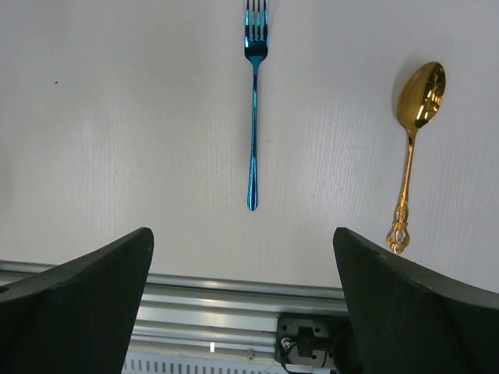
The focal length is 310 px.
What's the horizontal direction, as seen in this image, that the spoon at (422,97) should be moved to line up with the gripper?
left
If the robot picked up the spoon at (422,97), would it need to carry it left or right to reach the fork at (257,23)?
left
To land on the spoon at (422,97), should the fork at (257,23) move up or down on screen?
down
